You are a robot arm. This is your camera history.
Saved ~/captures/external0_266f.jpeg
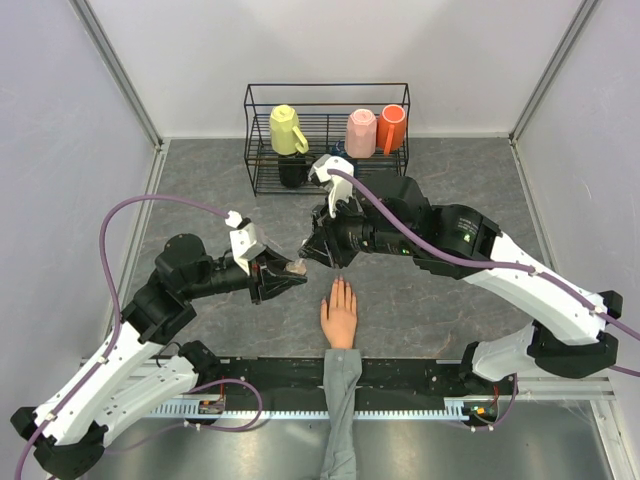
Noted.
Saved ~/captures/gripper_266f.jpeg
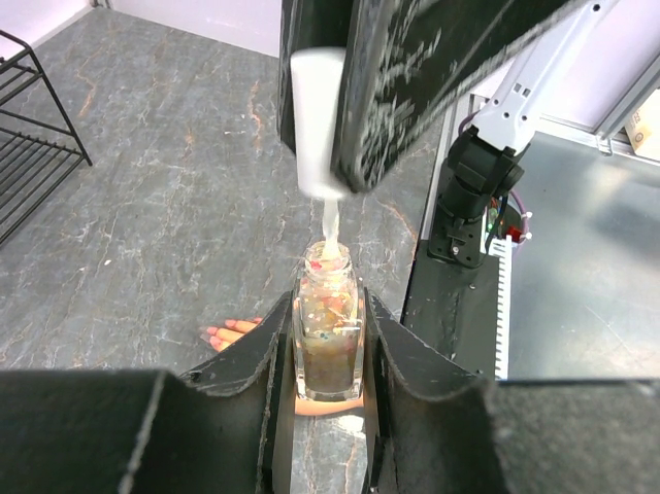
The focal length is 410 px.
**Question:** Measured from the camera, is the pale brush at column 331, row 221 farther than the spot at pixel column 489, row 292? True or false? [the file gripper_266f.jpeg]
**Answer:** False.

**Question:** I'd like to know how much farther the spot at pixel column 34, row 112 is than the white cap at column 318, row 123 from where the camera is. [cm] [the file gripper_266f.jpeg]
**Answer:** The distance from the camera to the spot at pixel column 34, row 112 minus the distance to the white cap at column 318, row 123 comes out to 51.1 centimeters.

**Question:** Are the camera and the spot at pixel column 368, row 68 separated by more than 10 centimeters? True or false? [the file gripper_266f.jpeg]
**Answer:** False.

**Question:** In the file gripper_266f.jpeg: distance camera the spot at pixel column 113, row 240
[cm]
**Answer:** Along the camera's viewing axis, the spot at pixel column 113, row 240 is 49.3 centimeters out.

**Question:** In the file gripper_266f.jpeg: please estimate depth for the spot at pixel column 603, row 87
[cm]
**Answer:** The distance from the camera to the spot at pixel column 603, row 87 is 69.5 centimeters.

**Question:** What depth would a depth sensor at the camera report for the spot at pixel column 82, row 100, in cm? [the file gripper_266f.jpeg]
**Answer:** The depth of the spot at pixel column 82, row 100 is 62.4 centimeters.

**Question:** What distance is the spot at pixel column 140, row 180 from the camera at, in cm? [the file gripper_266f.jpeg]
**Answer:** The z-distance from the camera to the spot at pixel column 140, row 180 is 55.1 centimeters.

